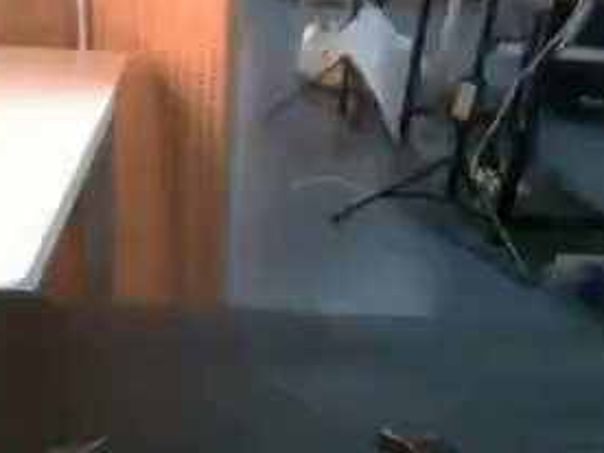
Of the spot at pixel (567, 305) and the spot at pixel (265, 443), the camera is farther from the spot at pixel (567, 305).
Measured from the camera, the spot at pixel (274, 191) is 2.61 meters away.
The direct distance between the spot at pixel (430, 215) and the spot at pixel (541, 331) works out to 2.11 meters.
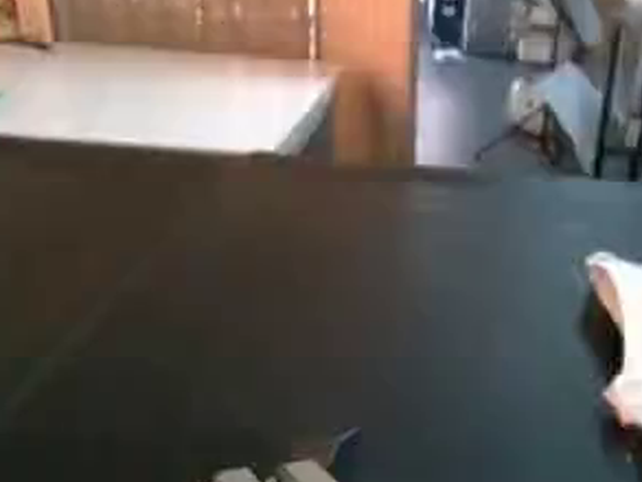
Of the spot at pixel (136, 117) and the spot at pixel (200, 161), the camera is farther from the spot at pixel (136, 117).
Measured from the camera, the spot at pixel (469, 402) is 0.39 meters away.
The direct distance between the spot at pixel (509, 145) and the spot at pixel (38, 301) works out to 3.57 meters.
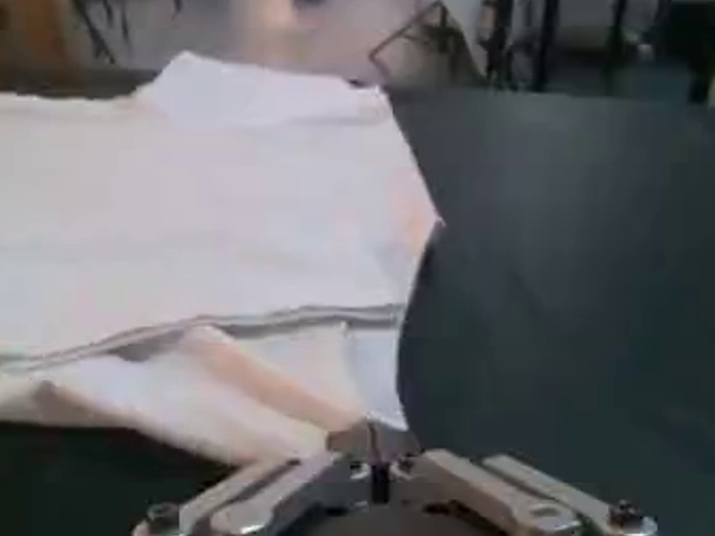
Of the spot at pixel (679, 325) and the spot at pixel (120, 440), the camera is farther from the spot at pixel (679, 325).
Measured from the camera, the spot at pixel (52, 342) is 0.28 meters away.
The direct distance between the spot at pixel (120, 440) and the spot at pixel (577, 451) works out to 0.17 meters.
